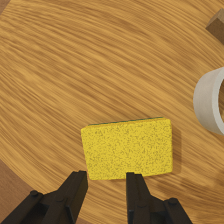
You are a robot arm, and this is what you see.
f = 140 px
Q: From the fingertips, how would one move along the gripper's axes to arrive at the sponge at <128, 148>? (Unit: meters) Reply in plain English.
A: From the current fingertip position, the sponge at <128, 148> is reached by moving 0.018 m right, 0.001 m up and 0.065 m forward.
